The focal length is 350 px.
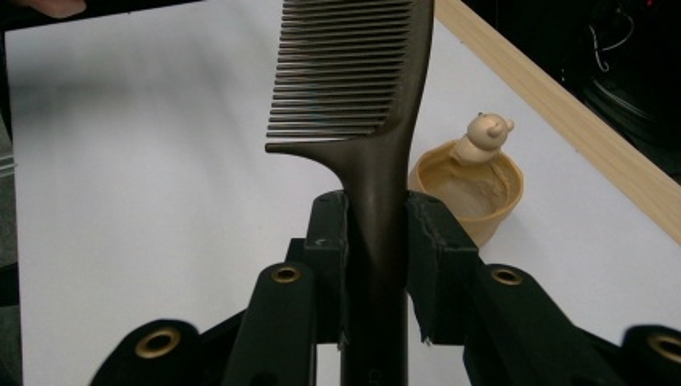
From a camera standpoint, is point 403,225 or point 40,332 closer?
point 403,225

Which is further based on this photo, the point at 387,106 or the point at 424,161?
the point at 424,161

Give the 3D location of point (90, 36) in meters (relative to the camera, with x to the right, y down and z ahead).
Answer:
(-0.293, -0.184, 0.408)

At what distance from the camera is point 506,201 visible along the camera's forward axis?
240 millimetres

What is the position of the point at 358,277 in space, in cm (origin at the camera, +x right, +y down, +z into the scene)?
(0.5, 2.1, 8.6)

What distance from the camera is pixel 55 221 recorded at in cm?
28.3

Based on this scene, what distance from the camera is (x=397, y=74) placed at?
8.9cm

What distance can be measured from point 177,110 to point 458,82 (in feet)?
1.030

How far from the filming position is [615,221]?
32.3 centimetres

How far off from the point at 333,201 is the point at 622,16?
163.0cm

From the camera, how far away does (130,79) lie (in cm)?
37.5

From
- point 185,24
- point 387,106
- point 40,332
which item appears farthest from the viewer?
point 185,24

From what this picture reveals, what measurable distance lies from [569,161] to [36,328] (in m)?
0.480

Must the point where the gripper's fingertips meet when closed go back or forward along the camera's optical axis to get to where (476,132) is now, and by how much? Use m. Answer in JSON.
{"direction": "forward", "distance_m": 0.126}

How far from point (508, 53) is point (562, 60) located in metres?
0.985

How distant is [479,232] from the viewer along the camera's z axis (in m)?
0.239

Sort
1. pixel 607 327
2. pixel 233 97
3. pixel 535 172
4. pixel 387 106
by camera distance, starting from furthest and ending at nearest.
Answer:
pixel 233 97
pixel 535 172
pixel 607 327
pixel 387 106

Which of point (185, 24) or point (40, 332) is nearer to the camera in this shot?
point (40, 332)

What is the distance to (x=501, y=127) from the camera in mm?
232

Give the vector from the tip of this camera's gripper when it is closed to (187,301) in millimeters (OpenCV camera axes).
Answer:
(-122, 74, 144)

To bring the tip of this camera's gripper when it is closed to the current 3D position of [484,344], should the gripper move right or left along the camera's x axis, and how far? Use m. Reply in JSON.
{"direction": "right", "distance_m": 0.018}

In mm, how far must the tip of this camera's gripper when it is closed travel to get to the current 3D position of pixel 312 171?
219

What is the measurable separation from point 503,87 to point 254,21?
1.049 feet

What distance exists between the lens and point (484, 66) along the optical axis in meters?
0.430

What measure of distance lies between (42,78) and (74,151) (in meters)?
0.118

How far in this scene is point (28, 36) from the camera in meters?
0.399

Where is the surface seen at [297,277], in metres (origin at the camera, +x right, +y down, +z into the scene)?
(-0.008, 0.016, 0.067)
